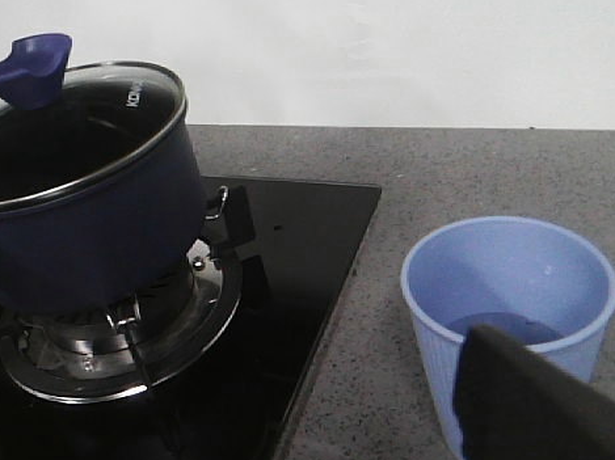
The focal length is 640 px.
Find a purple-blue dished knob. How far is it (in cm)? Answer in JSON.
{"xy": [28, 80], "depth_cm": 36.2}
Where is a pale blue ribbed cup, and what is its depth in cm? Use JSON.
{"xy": [508, 268], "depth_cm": 30.9}
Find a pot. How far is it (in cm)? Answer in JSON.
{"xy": [59, 185], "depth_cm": 32.5}
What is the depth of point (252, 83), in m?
0.64
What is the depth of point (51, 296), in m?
0.36
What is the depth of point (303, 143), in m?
0.60
